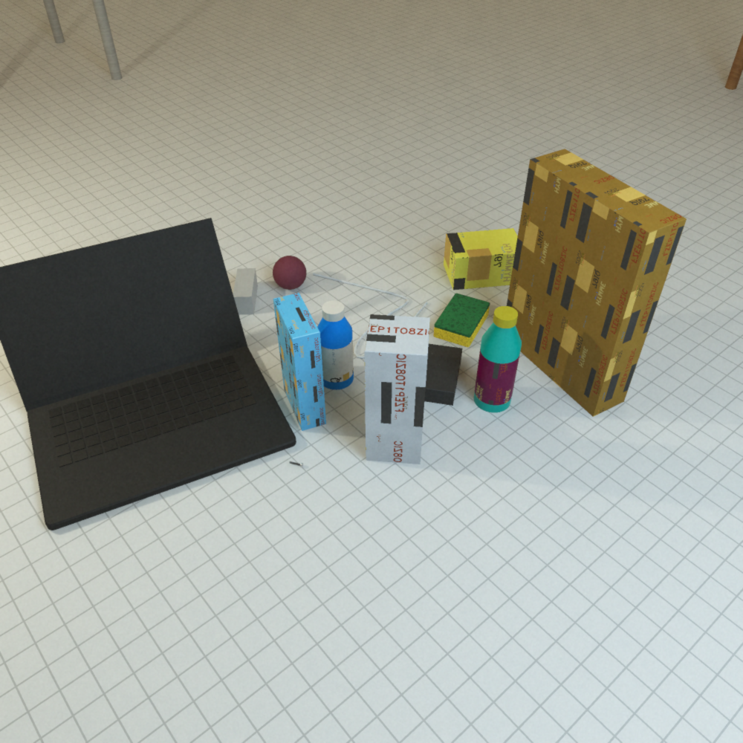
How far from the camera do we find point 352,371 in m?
1.019

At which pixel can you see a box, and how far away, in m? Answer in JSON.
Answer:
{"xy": [300, 360], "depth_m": 0.876}

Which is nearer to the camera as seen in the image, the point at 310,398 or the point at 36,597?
the point at 36,597

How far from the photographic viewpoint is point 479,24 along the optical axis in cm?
221.3

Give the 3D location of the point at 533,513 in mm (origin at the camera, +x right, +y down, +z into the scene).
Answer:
(198, 173, 860)

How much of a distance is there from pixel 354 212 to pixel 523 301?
19.03 inches

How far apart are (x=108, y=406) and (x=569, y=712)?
690 mm

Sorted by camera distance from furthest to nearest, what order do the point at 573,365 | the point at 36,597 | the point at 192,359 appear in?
the point at 192,359 > the point at 573,365 > the point at 36,597

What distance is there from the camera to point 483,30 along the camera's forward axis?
217.6cm

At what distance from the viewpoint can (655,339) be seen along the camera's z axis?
110.0cm

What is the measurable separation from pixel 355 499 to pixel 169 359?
36.3cm

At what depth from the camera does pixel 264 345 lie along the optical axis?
1.091m

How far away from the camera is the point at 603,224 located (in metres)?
0.833

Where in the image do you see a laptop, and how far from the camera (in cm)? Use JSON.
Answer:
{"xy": [134, 370], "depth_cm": 101.7}

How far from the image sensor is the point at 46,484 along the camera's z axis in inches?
34.67

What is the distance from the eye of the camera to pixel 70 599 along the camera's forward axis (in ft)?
2.555

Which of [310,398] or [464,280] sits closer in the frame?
[310,398]

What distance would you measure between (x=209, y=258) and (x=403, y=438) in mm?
402

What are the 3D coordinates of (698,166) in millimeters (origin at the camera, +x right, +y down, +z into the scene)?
(702, -440, 1517)
